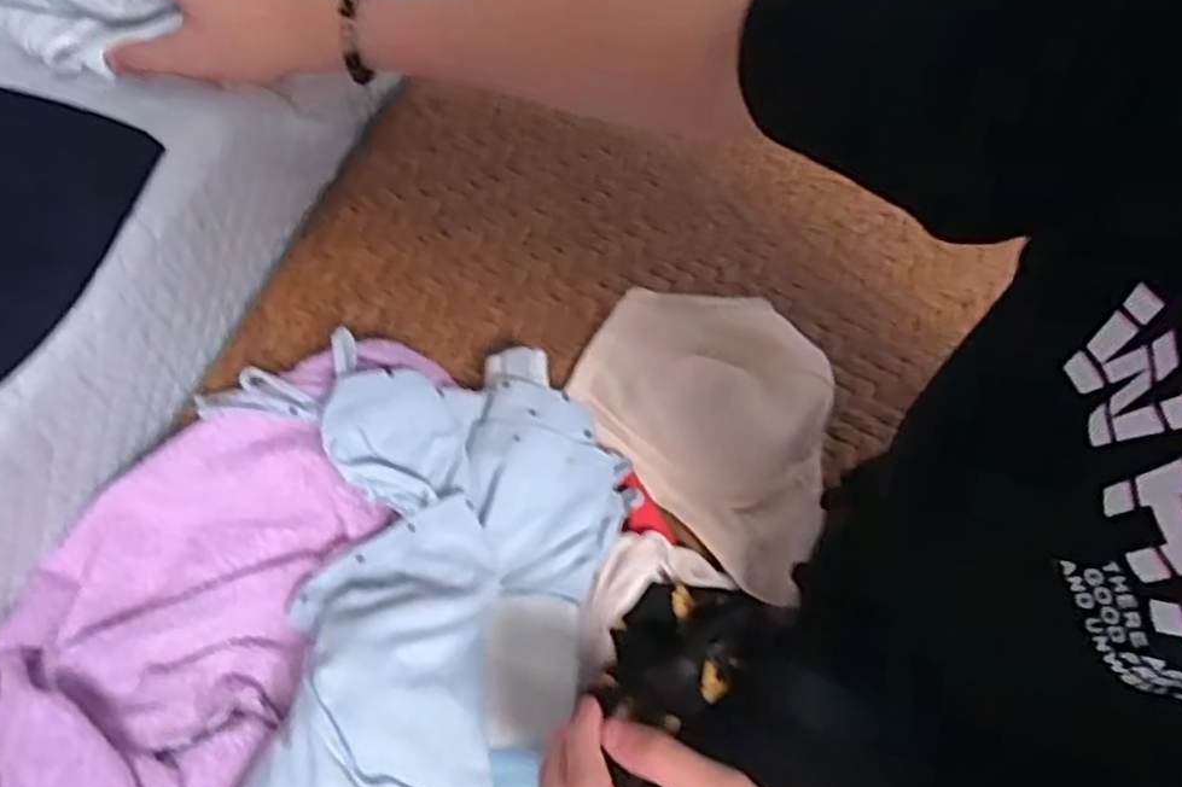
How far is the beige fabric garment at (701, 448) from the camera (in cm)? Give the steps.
Edge pixels: (608, 315), (821, 527)
True span ≈ 21.8 cm
Apparent span = sqrt((821 - 608)^2 + (527 - 315)^2) = 301 px
Focal length ≈ 820 px
Distance from the camera = focal length * true span / apparent span = 820 * 21.8 / 301 = 59.4 cm
